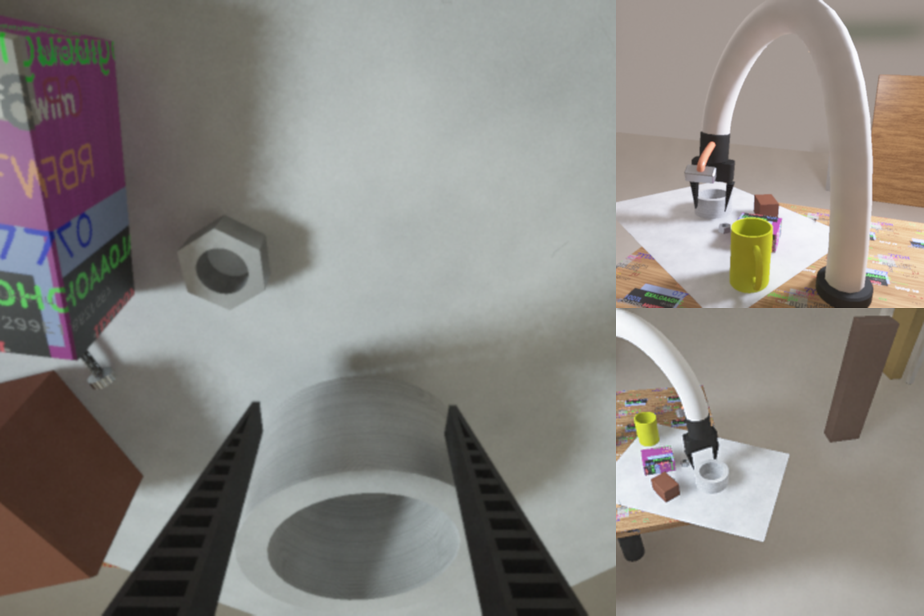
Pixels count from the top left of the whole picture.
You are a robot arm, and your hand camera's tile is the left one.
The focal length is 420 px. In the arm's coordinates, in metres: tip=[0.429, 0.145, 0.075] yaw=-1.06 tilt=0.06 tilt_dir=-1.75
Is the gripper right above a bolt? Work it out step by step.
Bolt: at (99, 372)
Spot straight below the gripper: (352, 370)
Gap right in the image ≈ -0.100 m
Gap up in the image ≈ 0.006 m
Image right, in the arm's axes = (cos(yaw), sin(yaw)) = (cos(-1.06), sin(-1.06)) = (0.489, -0.872)
Image up, in the arm's axes = (-sin(yaw), cos(yaw)) = (0.872, 0.489)
Move = gap right × image right + gap up × image up = -0.100 × (0.489, -0.872) + 0.006 × (0.872, 0.489) = (-0.044, 0.090) m
Target = tip + move = (0.429, 0.145) + (-0.044, 0.090) = (0.385, 0.235) m
Distance to move = √((-0.044)² + 0.090²) = 0.100 m
Lined up (within 0.02 m)? 0.100 ≥ 0.02, so no
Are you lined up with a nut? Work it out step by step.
Nut: at (216, 280)
Spot straight below the gripper: (352, 370)
Gap right in the image ≈ -0.048 m
Gap up in the image ≈ 0.047 m
Image right, in the arm's axes = (cos(yaw), sin(yaw)) = (cos(-1.06), sin(-1.06)) = (0.489, -0.872)
Image up, in the arm's axes = (-sin(yaw), cos(yaw)) = (0.872, 0.489)
Move = gap right × image right + gap up × image up = -0.048 × (0.489, -0.872) + 0.047 × (0.872, 0.489) = (0.018, 0.065) m
Target = tip + move = (0.429, 0.145) + (0.018, 0.065) = (0.447, 0.210) m
Distance to move = √(0.018² + 0.065²) = 0.067 m
Lined up (within 0.02 m)? 0.067 ≥ 0.02, so no
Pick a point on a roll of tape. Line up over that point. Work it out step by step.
Roll of tape: at (353, 536)
Spot straight below the gripper: (352, 370)
Gap right in the image ≈ 0.001 m
Gap up in the image ≈ -0.090 m
Image right, in the arm's axes = (cos(yaw), sin(yaw)) = (cos(-1.06), sin(-1.06)) = (0.489, -0.872)
Image up, in the arm's axes = (-sin(yaw), cos(yaw)) = (0.872, 0.489)
Move = gap right × image right + gap up × image up = 0.001 × (0.489, -0.872) + (-0.090) × (0.872, 0.489) = (-0.078, -0.045) m
Target = tip + move = (0.429, 0.145) + (-0.078, -0.045) = (0.351, 0.100) m
Distance to move = √((-0.078)² + (-0.045)²) = 0.090 m
Lined up before moving (within 0.02 m)? 0.090 ≥ 0.02, so no
